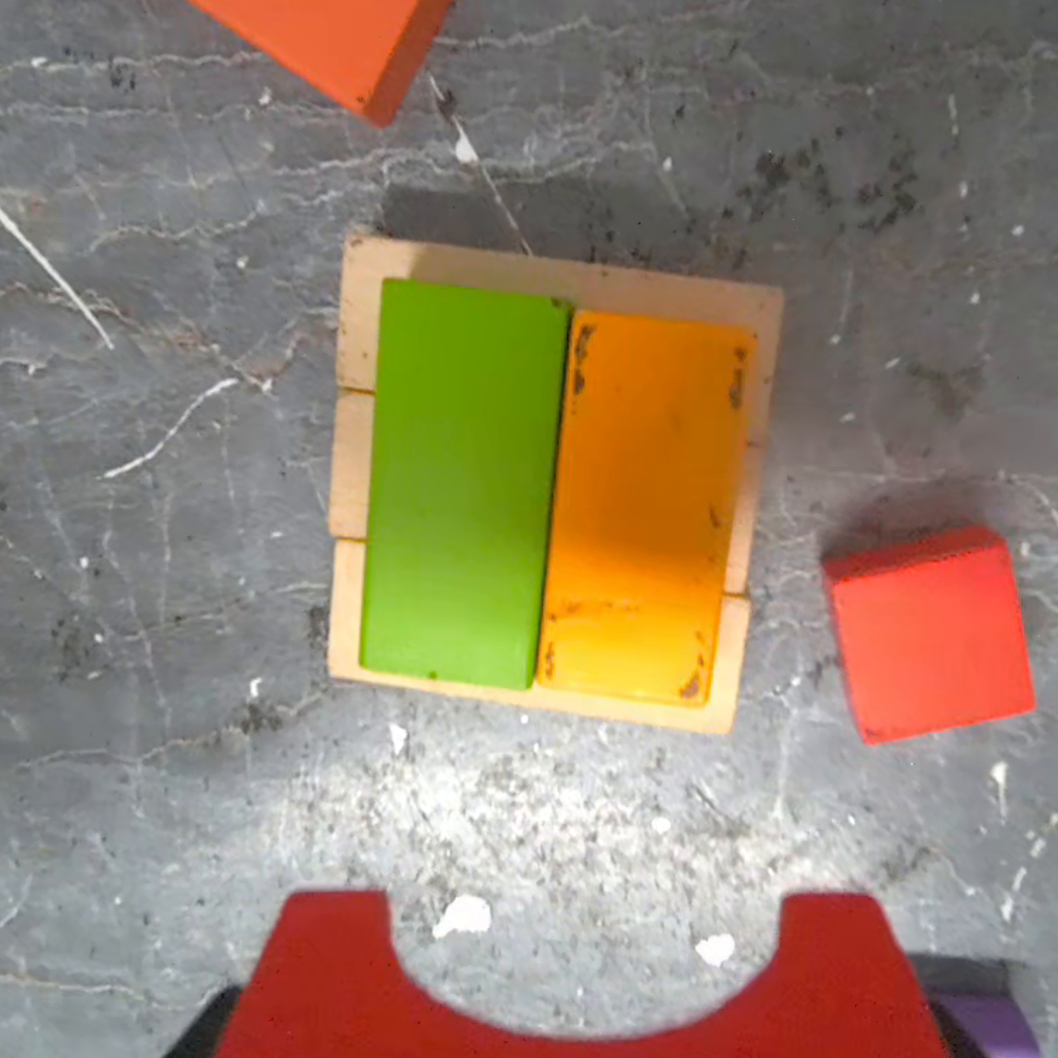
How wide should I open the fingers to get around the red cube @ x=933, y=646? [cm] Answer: 3.1 cm
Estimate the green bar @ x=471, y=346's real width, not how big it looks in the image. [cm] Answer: 2.9 cm
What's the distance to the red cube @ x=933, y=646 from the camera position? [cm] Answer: 16.4 cm
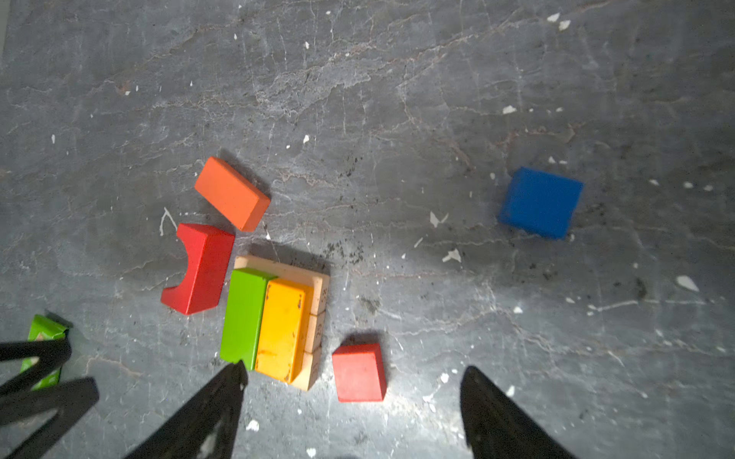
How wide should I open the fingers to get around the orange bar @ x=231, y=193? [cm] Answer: 3.2 cm
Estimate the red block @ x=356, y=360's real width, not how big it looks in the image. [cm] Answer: 3.3 cm
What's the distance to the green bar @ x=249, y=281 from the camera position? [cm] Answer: 17.8 cm
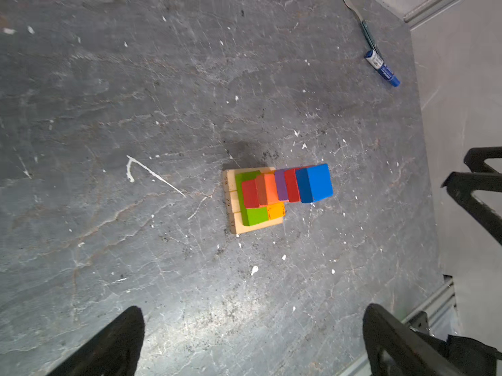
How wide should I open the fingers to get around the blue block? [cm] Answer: 3.2 cm
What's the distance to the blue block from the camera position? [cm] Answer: 20.5 cm
